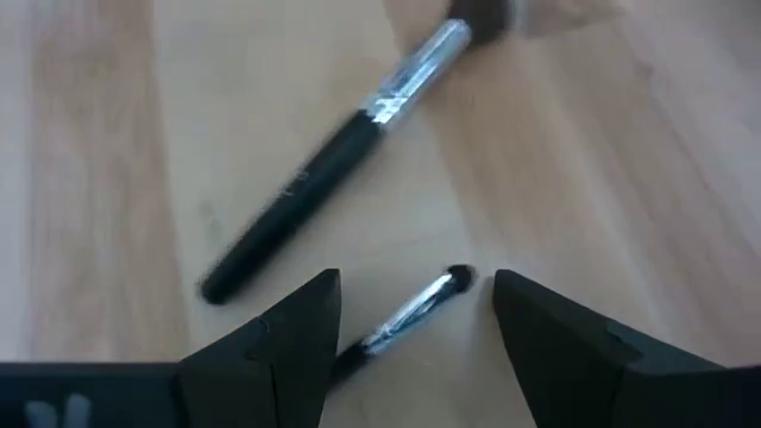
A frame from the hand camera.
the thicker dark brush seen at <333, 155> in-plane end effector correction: 2.4 centimetres to the left, 3.3 centimetres up
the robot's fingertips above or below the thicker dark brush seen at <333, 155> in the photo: below
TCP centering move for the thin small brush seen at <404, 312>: 0.4 centimetres to the left, 0.6 centimetres down
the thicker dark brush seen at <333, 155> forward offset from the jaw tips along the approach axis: 1.4 centimetres
